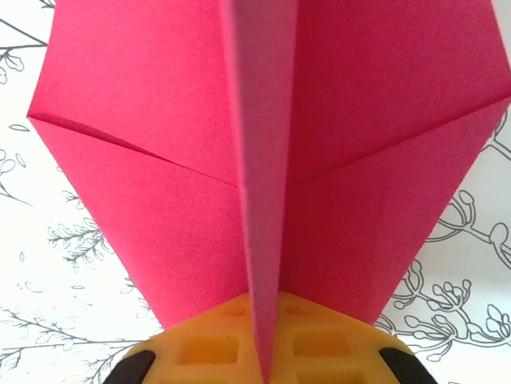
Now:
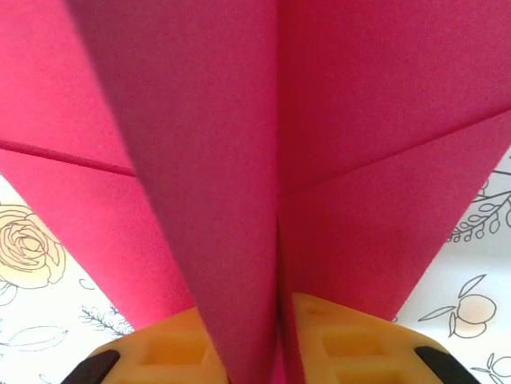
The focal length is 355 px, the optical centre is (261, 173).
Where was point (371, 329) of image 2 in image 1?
on the gripper
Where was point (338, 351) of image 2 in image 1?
on the gripper
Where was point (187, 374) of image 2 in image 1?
on the gripper
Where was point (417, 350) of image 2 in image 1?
on the gripper
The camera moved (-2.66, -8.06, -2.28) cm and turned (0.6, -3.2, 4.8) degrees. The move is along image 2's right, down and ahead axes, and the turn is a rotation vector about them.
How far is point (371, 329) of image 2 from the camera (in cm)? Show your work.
Same point in image 1: it moves with the camera, so can't triangulate
Estimated depth ≈ 6.9 cm
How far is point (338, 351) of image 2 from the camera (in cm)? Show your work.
Same point in image 1: it moves with the camera, so can't triangulate
Estimated depth ≈ 7.0 cm
